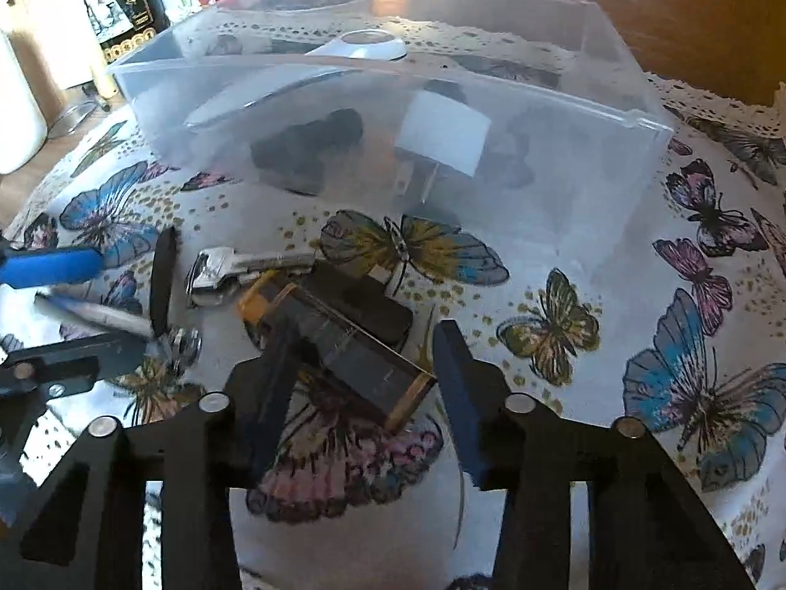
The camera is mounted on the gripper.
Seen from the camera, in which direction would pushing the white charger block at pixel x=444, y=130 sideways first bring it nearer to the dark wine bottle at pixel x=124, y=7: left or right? Left
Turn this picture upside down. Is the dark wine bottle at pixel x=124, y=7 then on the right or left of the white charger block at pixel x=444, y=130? Right
